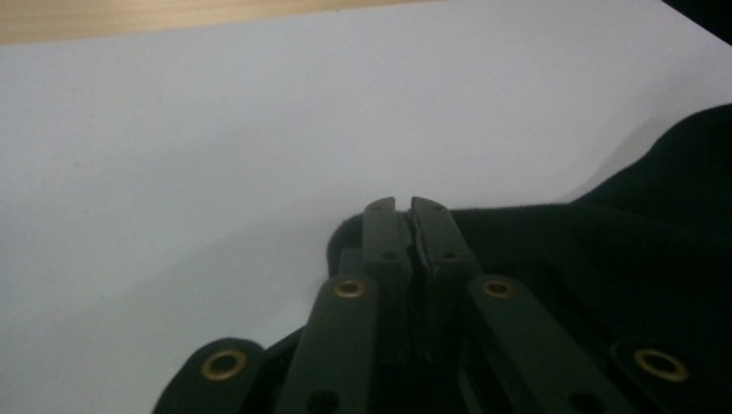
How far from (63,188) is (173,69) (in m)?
0.081

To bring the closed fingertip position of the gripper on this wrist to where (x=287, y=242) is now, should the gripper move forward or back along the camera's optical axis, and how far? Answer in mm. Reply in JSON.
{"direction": "forward", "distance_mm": 34}

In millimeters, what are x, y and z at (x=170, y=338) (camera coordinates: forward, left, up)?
(117, 62, -42)

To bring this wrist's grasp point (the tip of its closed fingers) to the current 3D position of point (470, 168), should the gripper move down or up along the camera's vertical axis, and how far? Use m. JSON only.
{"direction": "up", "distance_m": 0.026}

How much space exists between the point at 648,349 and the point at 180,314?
0.406 feet

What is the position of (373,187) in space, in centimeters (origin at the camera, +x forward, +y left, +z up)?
(17.3, -0.4, 0.9)

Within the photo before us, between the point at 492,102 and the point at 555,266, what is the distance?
0.119 meters

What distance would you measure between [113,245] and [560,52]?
0.323 metres

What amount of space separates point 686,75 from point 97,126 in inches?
17.10

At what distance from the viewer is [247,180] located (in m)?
0.159

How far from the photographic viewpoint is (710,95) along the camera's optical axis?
0.309m

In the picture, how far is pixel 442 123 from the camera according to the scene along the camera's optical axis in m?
0.210

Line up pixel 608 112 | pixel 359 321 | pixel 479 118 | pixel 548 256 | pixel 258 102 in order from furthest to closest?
pixel 608 112, pixel 479 118, pixel 258 102, pixel 548 256, pixel 359 321

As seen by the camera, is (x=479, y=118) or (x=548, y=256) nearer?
(x=548, y=256)

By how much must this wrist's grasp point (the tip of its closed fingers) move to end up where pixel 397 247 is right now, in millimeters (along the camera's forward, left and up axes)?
(-25, 3, -3)

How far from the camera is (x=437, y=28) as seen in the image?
27.3cm

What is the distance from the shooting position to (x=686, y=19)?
40.5cm

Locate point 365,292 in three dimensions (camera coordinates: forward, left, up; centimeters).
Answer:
(7.2, 0.0, -1.7)

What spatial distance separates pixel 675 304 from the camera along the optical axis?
6.35 inches

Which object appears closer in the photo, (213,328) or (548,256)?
(213,328)

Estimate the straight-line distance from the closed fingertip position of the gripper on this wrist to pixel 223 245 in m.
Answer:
0.070

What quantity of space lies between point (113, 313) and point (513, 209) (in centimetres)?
16.6

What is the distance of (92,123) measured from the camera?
15.8 cm

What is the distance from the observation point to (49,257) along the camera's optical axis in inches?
4.85

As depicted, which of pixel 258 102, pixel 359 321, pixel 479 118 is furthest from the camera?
pixel 479 118

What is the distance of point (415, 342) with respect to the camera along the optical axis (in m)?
0.086

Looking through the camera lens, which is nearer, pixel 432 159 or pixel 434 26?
pixel 432 159
